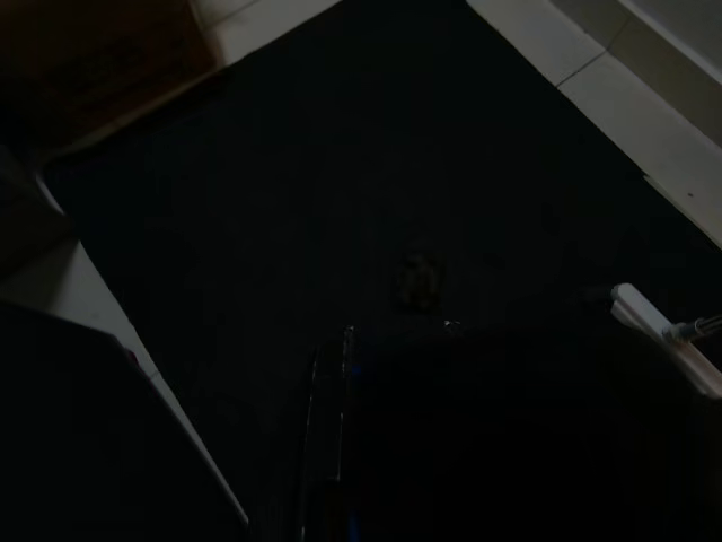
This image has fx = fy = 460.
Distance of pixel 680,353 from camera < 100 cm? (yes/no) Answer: Yes.
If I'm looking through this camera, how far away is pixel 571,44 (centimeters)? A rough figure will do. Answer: ~92 cm.
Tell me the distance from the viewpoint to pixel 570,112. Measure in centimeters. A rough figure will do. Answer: ~87 cm.
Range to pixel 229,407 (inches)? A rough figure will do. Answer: ~28 in.
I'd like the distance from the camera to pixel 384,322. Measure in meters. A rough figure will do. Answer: ~0.75 m.
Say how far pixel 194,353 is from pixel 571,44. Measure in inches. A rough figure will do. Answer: ~36 in.
